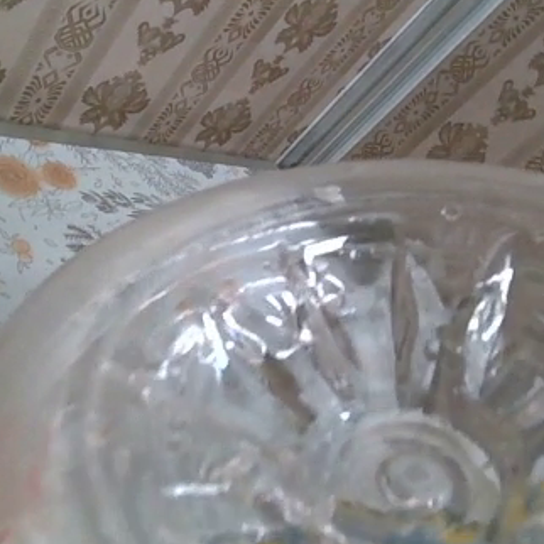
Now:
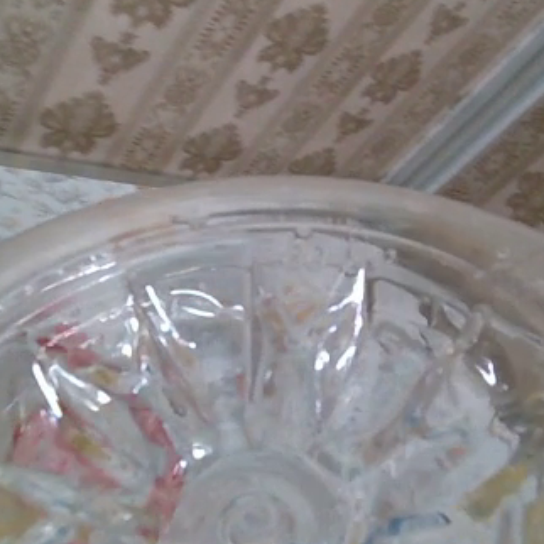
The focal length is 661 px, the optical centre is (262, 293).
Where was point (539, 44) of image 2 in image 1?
out of view
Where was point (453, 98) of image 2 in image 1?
[372, 46]
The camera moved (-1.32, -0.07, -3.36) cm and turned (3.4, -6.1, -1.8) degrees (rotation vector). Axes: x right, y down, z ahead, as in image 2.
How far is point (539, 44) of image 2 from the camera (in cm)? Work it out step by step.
Same point in image 1: out of view, so can't triangulate
Estimated depth ≈ 68.0 cm
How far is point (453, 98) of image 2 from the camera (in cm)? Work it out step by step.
Same point in image 1: (372, 46)
Lens distortion: small
With the camera's turn undone = (372, 46) rotated by (-3.4, 6.1, 1.8) degrees = (450, 89)
Shift in y = 89 - 98 = -9 px, too small to triangulate
Estimated depth ≈ 72.7 cm
